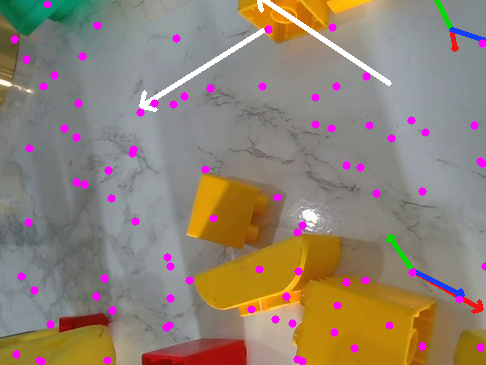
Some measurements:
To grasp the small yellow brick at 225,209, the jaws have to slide left.
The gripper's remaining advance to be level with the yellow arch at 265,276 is 1.8 inches.
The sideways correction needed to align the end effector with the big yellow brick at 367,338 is 1.0 inches to the right.
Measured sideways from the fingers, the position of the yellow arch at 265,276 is 0.3 inches to the left.
